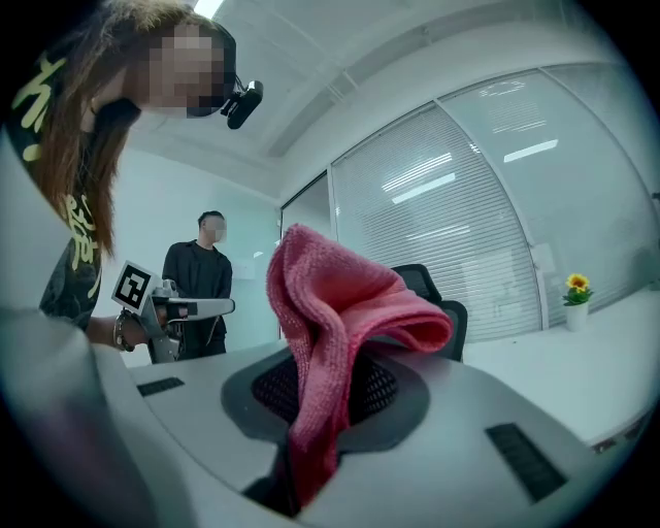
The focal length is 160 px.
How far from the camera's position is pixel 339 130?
144.4cm

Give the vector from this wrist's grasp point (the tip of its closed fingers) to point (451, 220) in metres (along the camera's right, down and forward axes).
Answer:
(0.627, -0.248, 0.575)

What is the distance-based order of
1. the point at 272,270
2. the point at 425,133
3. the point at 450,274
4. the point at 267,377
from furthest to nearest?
the point at 425,133, the point at 450,274, the point at 272,270, the point at 267,377

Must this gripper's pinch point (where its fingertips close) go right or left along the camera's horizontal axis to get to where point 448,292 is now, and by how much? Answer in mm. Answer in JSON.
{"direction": "right", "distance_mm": 572}

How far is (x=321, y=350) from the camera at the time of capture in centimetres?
7.1

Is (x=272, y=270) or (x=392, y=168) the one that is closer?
(x=272, y=270)

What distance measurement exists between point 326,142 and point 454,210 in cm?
157.0

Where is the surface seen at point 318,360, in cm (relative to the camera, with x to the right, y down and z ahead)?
(-0.7, 5.2, 7.0)

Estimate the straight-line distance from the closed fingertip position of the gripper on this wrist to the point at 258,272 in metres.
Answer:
1.697

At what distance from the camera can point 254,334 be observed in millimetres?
1375

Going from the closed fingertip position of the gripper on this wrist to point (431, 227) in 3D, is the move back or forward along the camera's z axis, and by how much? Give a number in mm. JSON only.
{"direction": "forward", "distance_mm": 644}

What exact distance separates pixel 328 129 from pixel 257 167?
3.841 feet

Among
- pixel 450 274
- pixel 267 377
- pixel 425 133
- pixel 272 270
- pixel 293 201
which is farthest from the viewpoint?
pixel 293 201

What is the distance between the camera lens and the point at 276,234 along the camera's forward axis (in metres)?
1.927

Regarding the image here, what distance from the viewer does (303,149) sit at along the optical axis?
1906 mm

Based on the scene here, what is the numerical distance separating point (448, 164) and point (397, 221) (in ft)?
1.548

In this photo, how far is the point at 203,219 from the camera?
1.009 metres

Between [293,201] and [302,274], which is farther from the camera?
[293,201]

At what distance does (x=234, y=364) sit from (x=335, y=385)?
0.049 meters

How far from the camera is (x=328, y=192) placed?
1367 mm

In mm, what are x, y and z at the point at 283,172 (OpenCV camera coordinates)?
(-751, -1318, 2182)

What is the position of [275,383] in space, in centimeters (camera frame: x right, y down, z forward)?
(-2.8, 6.3, 6.3)

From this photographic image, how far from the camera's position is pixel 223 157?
5.361ft

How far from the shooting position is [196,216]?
1.280m

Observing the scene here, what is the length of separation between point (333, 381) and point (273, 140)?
9.134 ft

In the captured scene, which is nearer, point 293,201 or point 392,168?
point 392,168

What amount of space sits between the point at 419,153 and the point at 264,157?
91.86 inches
